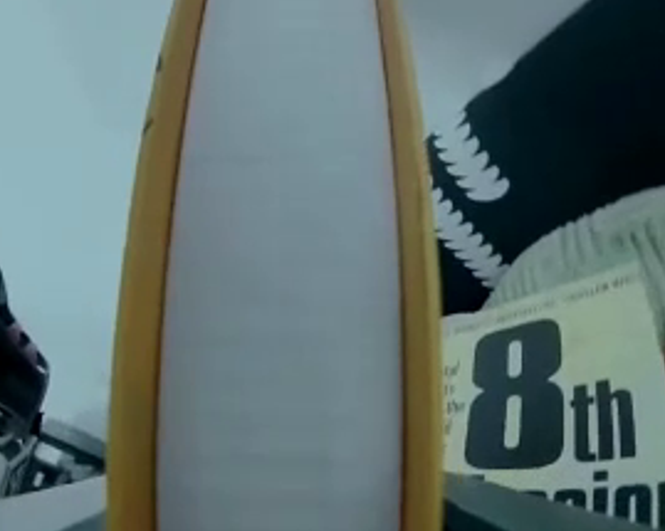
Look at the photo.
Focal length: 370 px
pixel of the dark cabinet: not found
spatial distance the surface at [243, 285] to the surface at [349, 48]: 6 cm
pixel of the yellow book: [275, 253]
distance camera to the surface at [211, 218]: 6 cm
